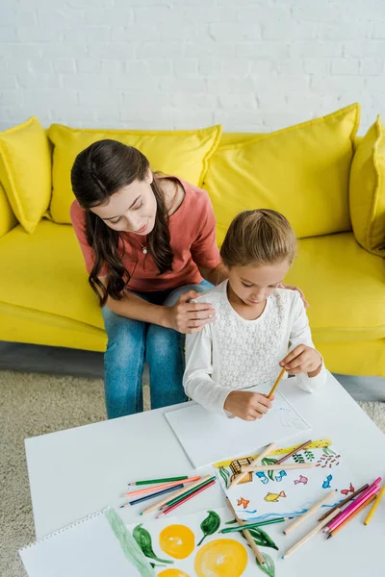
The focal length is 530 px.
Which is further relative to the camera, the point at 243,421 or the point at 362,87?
the point at 362,87

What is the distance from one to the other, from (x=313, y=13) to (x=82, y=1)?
88 centimetres

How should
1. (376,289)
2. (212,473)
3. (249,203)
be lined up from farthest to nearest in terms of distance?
(249,203) > (376,289) > (212,473)

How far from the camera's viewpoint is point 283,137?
5.99ft

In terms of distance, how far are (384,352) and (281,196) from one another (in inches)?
24.0

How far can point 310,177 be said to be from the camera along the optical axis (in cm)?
177

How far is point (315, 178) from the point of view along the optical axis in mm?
1770

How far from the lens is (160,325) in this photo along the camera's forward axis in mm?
1298

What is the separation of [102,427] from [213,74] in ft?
5.14

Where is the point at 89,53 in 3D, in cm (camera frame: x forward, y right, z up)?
(215, -42, 95)

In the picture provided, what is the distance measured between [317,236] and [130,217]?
3.20 feet

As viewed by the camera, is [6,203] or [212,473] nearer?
[212,473]

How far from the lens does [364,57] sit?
6.43ft

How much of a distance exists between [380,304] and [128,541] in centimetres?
100

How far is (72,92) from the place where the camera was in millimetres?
2254

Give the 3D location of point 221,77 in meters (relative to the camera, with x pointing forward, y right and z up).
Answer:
(2.09, 0.12, 0.83)

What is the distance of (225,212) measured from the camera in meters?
1.85

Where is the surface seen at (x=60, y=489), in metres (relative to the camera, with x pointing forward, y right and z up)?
(0.88, -0.22, -0.33)

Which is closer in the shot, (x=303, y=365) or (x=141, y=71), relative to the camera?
(x=303, y=365)

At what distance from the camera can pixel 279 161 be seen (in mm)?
1804

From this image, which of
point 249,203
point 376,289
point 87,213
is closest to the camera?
point 87,213

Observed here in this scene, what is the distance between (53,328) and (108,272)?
1.57 ft

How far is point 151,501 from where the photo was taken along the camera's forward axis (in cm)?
85
